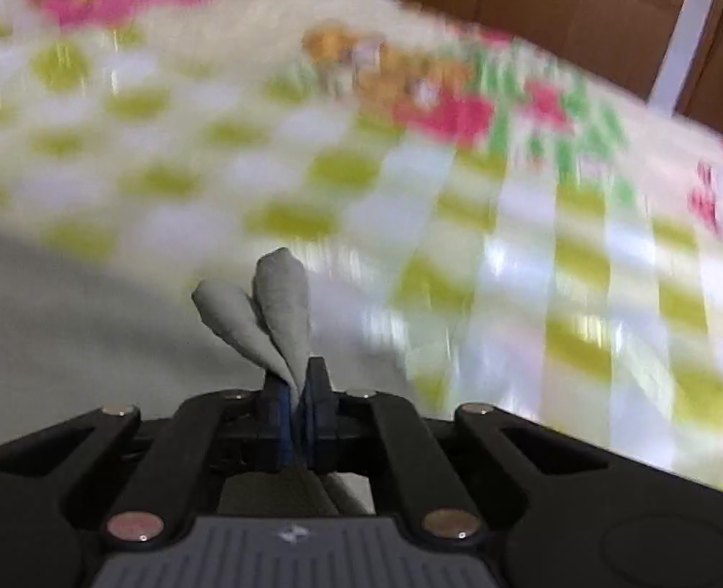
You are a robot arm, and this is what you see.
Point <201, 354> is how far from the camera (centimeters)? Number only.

26.3

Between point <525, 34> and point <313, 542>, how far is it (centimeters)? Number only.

231.5

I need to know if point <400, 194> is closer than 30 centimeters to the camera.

no

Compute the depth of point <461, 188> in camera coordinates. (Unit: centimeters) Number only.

48.6

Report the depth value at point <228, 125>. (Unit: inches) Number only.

19.2

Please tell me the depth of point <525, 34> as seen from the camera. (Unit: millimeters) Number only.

1978

